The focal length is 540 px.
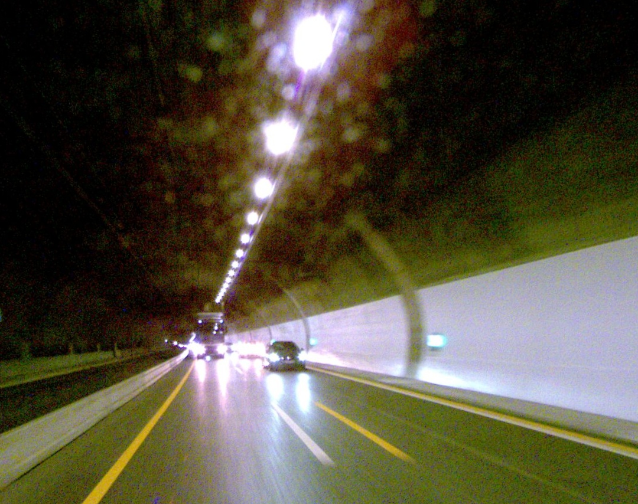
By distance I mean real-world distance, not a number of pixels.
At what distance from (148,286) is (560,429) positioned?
1831 inches

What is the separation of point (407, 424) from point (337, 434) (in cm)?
174

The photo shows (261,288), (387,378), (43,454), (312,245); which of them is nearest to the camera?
(43,454)

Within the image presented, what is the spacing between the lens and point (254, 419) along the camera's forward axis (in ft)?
34.5

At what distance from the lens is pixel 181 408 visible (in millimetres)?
12325

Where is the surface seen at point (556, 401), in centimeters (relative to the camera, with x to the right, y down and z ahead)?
(460, 301, 1140)

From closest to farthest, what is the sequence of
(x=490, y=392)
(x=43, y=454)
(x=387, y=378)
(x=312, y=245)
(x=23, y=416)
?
(x=43, y=454), (x=23, y=416), (x=490, y=392), (x=387, y=378), (x=312, y=245)

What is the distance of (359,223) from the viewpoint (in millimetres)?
19093

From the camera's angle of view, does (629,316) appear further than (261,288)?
No

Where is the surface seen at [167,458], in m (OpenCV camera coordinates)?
(-2.12, 2.87, 6.97)

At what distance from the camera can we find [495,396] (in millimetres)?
13594

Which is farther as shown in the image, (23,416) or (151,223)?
(151,223)

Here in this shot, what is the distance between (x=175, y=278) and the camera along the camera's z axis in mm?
53658

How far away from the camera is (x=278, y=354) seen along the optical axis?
2743 cm

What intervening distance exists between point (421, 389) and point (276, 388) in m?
4.45

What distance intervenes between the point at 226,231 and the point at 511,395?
20.5 metres

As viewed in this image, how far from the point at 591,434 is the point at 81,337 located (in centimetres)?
3628

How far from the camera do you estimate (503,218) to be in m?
12.6

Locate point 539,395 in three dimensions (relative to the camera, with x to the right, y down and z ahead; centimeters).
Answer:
(453, 307, 1205)

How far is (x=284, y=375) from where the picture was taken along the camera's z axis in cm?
2345

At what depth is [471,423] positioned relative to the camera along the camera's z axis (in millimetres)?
10163

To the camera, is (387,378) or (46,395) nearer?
(46,395)

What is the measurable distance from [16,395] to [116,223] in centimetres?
1164
